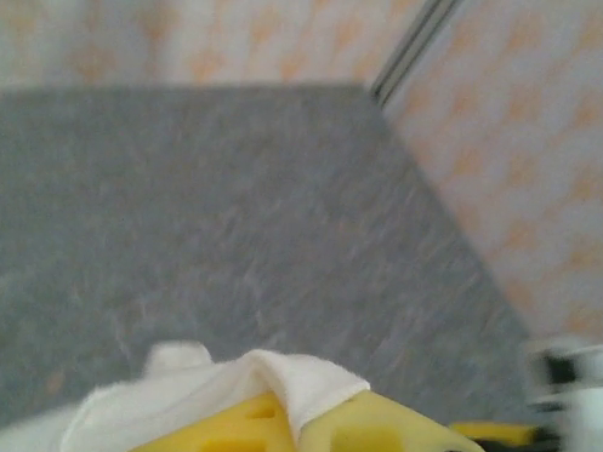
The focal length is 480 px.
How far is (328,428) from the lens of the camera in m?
0.068

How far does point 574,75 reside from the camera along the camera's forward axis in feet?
1.960

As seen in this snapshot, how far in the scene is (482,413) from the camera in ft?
1.765

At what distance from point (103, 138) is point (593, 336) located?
2.183ft

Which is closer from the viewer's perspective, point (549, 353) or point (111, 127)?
point (549, 353)

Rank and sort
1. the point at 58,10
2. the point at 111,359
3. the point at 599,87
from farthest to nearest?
the point at 599,87
the point at 58,10
the point at 111,359

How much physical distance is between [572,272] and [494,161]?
187 mm

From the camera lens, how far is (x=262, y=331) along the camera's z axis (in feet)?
1.597

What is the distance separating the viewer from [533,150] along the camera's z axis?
0.657 meters

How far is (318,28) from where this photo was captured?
26.36 inches

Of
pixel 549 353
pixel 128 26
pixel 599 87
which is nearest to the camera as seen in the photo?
pixel 549 353

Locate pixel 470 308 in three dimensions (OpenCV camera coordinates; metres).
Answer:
(0.219, 0.107, 0.622)

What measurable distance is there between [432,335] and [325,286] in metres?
0.144

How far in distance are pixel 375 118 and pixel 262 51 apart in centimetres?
22.0

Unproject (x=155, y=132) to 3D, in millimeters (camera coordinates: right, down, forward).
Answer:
(-177, -114, 576)

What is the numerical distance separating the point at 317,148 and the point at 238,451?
62.5 cm

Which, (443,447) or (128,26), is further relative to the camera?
(128,26)

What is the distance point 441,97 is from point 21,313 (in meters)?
0.653

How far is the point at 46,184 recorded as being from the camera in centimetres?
48.0

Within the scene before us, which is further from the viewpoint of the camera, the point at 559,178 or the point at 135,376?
the point at 559,178

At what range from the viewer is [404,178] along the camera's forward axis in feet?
2.353

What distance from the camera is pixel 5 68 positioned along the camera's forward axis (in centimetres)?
50.7

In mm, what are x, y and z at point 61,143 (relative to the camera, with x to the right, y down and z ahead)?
(-263, -90, 515)
